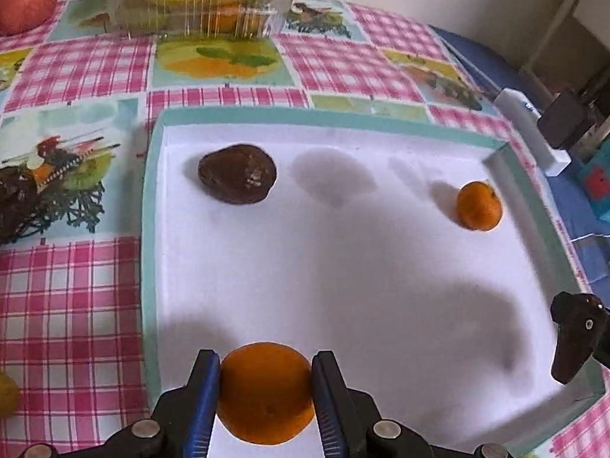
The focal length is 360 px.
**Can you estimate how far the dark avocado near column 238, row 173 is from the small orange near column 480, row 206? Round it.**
I get 16 cm.

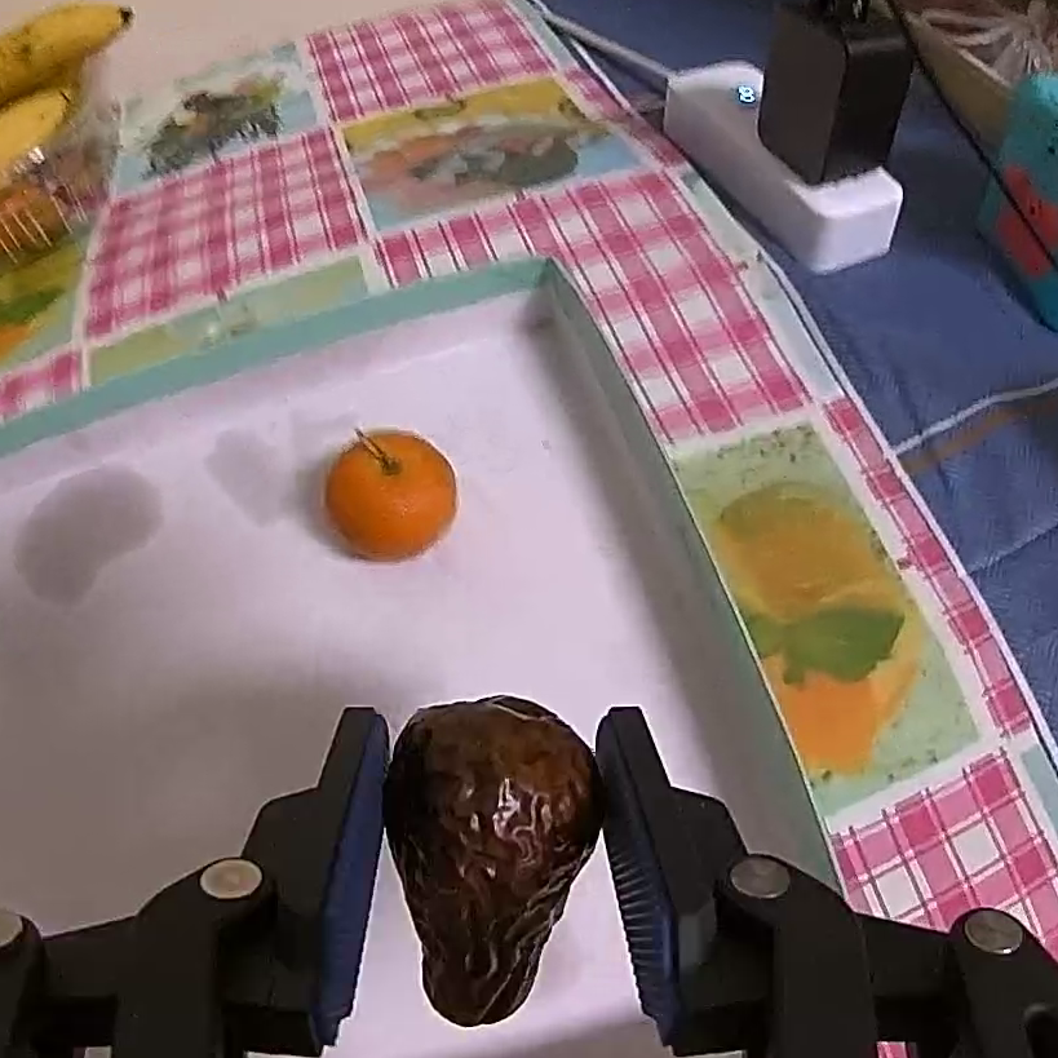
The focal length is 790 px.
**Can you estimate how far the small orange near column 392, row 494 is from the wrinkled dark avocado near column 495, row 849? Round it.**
I get 12 cm.

